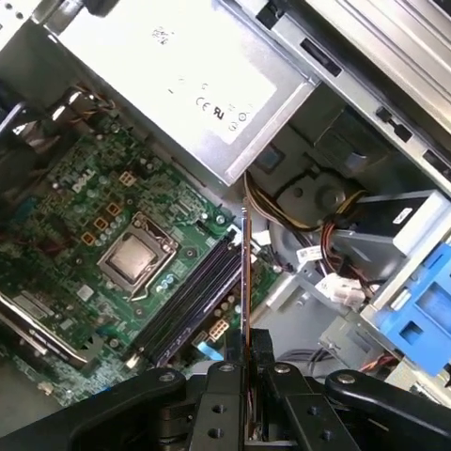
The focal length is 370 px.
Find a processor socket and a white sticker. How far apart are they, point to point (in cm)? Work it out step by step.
Processor socket: pixel (142, 251), depth ≈ 35.0 cm
White sticker: pixel (308, 254), depth ≈ 33.4 cm
Gap in the image plane ≈ 15.3 cm
Depth gap = 35.0 - 33.4 = 1.6 cm
Distance = sqrt(gap in the image plane^2 + depth gap^2) = sqrt(15.3^2 + 1.6^2) = 15.4 cm
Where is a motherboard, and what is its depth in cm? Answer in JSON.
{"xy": [110, 272], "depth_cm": 34.9}
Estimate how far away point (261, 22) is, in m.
0.201
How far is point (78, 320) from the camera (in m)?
0.325
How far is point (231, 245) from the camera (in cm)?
34.6
